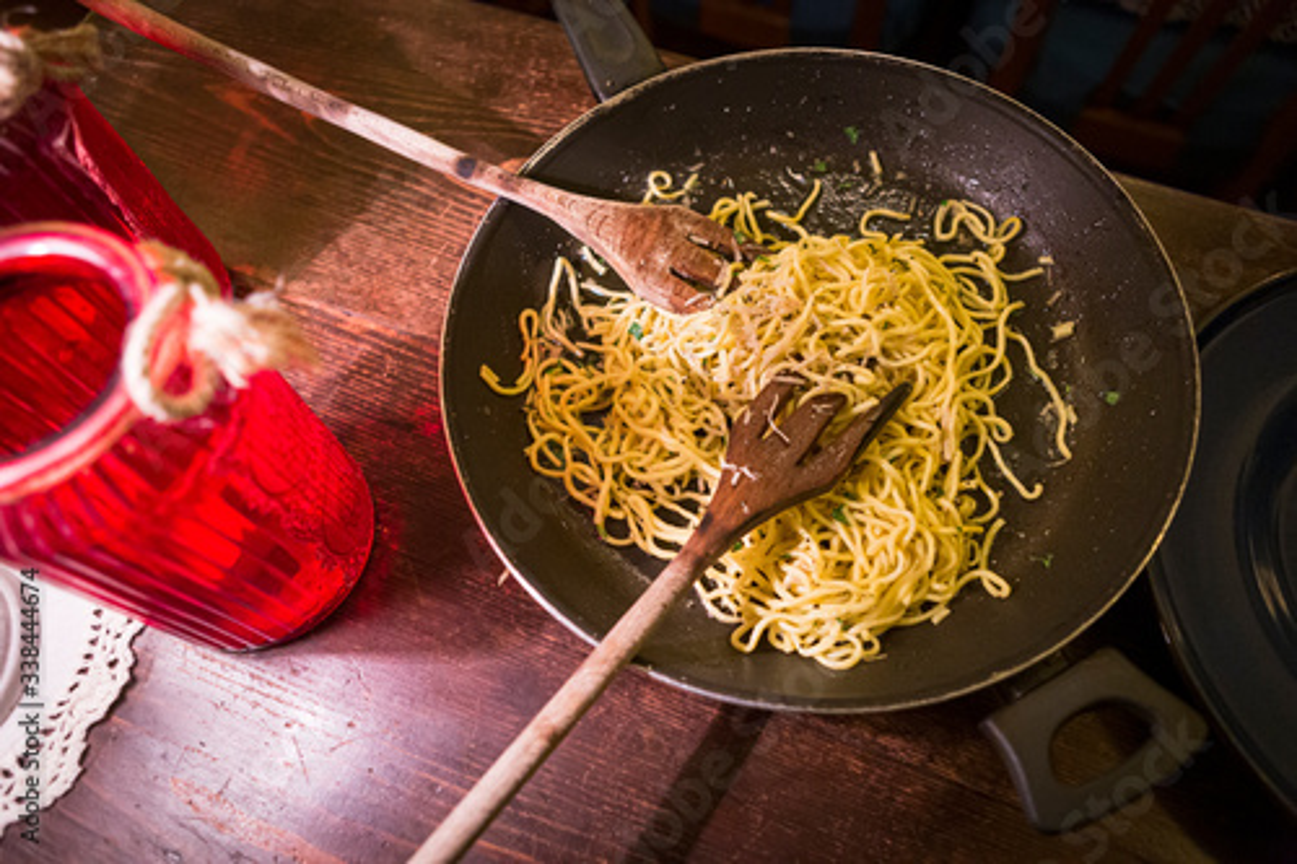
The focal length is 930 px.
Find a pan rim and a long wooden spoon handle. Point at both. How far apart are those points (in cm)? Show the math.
Pan rim: at (844, 701), depth ~ 32.3 cm
Long wooden spoon handle: at (569, 704), depth ~ 30.1 cm
Difference in the image plane ~ 9.3 cm
Depth difference = 32.3 - 30.1 = 2.2 cm
Total distance = sqrt(difference in the image plane**2 + depth difference**2) = sqrt(9.3**2 + 2.2**2) = 9.6 cm
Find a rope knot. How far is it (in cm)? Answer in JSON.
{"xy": [203, 338], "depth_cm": 24.3}
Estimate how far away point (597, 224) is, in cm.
40.4
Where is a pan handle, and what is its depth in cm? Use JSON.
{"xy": [1064, 704], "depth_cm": 33.1}
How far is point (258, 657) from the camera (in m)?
0.40
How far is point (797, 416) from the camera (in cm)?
38.7
